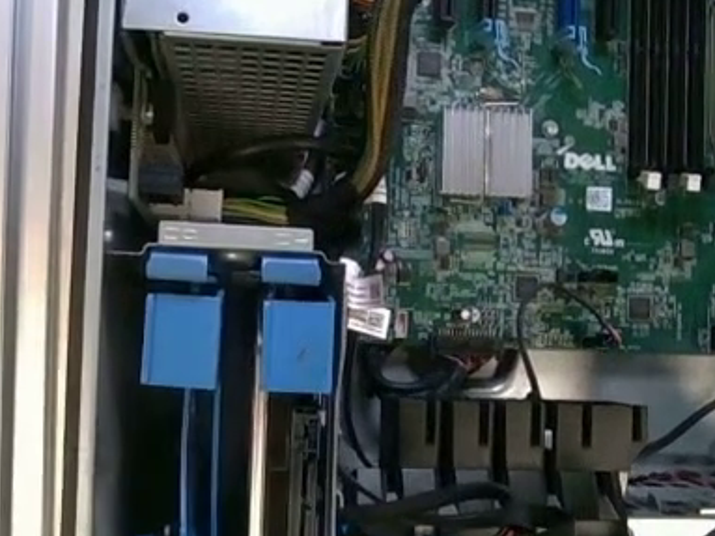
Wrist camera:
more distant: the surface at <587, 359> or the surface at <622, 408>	the surface at <587, 359>
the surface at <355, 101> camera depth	352 mm
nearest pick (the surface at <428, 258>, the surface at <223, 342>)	the surface at <223, 342>
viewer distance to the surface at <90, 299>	186 mm
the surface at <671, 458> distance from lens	379 mm
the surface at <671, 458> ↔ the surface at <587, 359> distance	67 mm
